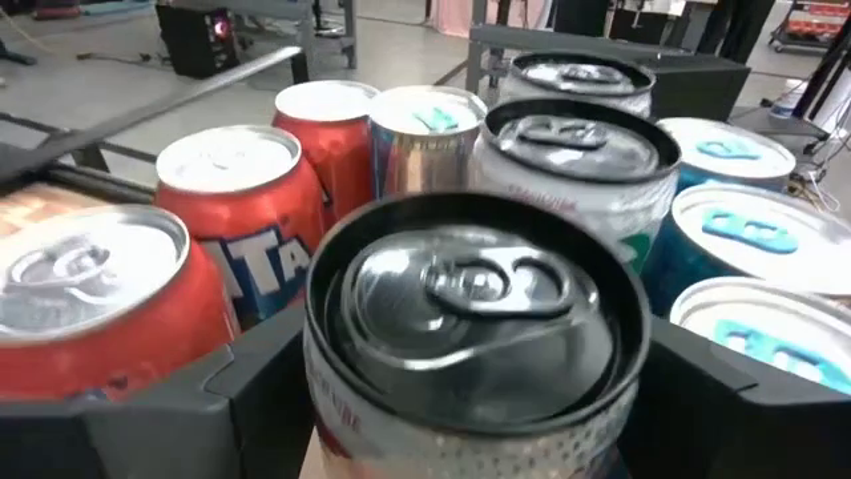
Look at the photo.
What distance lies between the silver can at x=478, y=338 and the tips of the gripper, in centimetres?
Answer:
Approx. 4.5 centimetres.
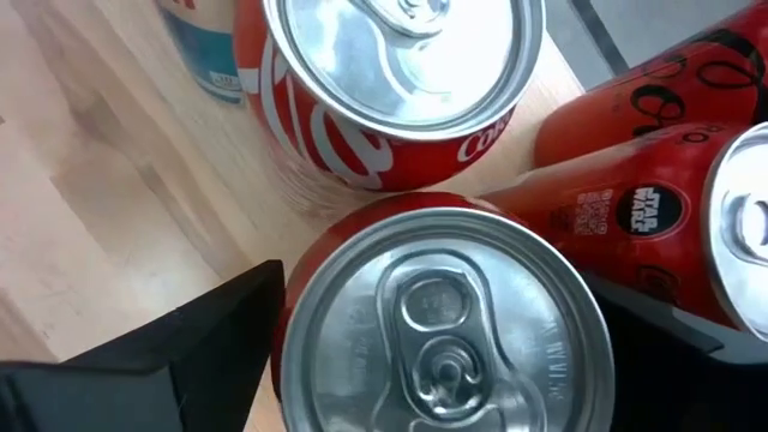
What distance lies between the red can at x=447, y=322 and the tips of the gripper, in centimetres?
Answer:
Approx. 4.0 centimetres.
